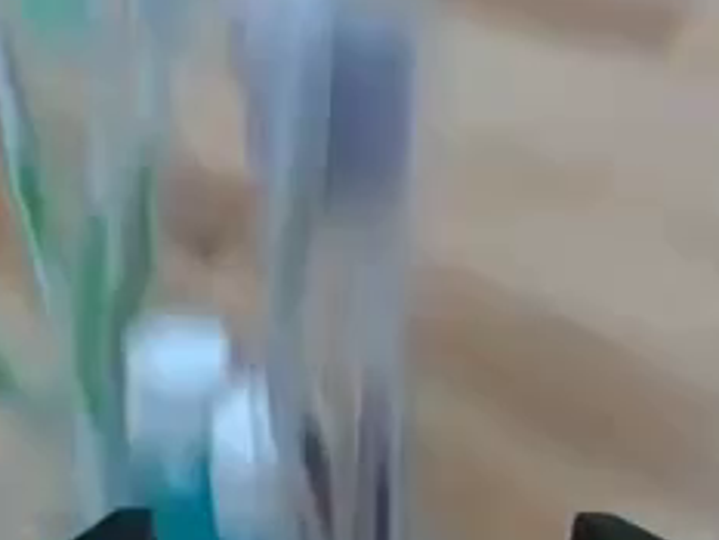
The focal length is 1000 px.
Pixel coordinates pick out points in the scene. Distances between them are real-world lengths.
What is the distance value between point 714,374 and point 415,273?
3.62 inches

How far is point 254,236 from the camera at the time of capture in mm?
341

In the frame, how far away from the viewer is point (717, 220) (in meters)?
0.293

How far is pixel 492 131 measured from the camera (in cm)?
33.7

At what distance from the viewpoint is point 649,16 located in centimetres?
34.6

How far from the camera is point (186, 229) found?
13.85 inches

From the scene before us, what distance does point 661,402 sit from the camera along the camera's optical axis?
0.867 feet

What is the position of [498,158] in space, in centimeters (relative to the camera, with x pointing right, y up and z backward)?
(4.3, 3.4, -32.9)

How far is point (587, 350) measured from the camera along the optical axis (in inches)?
11.00

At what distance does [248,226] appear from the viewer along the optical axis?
13.56 inches

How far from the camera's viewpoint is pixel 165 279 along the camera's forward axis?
1.118ft

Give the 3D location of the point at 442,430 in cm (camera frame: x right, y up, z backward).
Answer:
(2.3, -4.5, -27.7)

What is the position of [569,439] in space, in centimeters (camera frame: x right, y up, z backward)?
(5.5, -4.5, -26.5)

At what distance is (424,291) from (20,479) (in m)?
0.141

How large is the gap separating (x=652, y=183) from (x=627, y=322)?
0.159 feet
